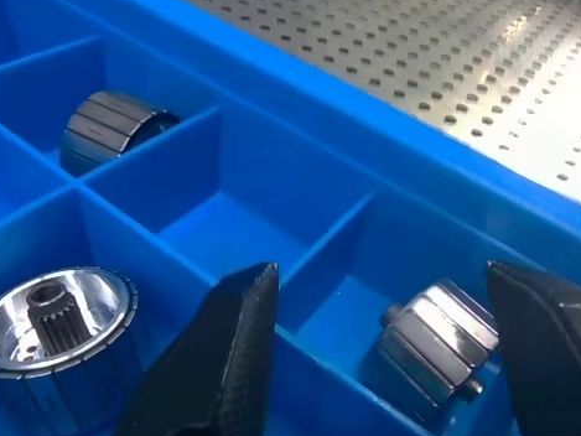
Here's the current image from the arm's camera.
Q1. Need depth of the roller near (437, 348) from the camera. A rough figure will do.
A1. The camera is 11 cm from the roller near (437, 348).

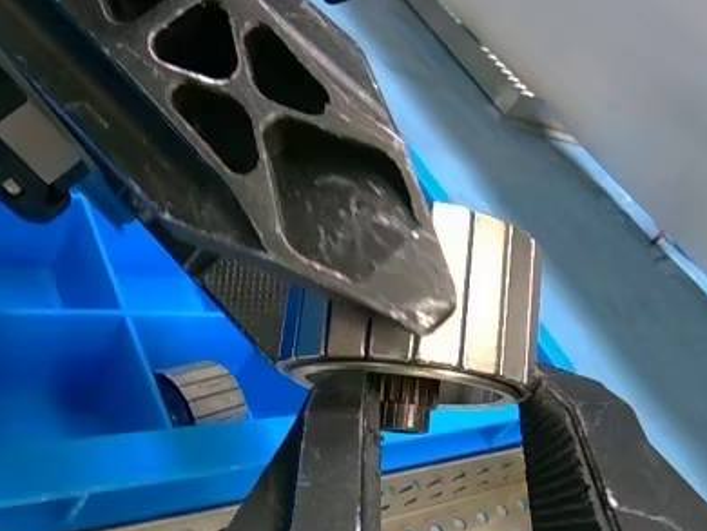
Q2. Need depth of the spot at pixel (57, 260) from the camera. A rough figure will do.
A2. The camera is 25 cm from the spot at pixel (57, 260).

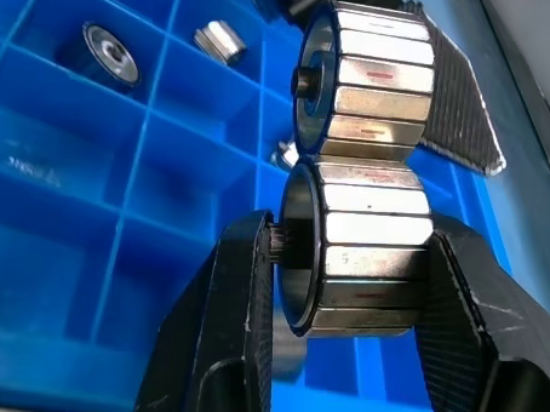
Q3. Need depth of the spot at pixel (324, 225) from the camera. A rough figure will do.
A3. The camera is 8 cm from the spot at pixel (324, 225).

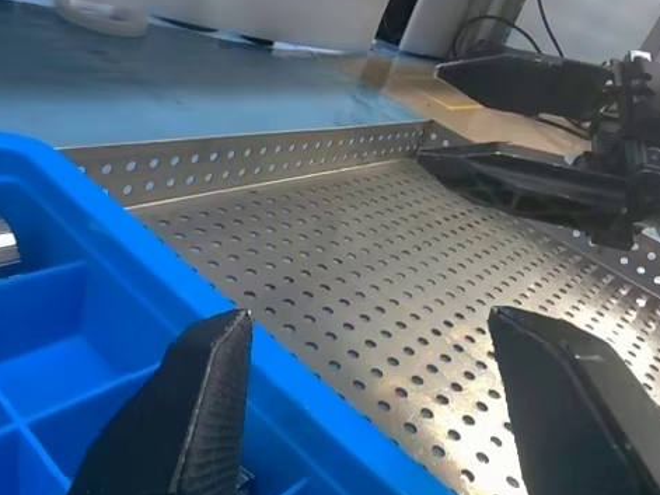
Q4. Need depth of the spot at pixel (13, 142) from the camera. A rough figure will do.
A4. The camera is 21 cm from the spot at pixel (13, 142).

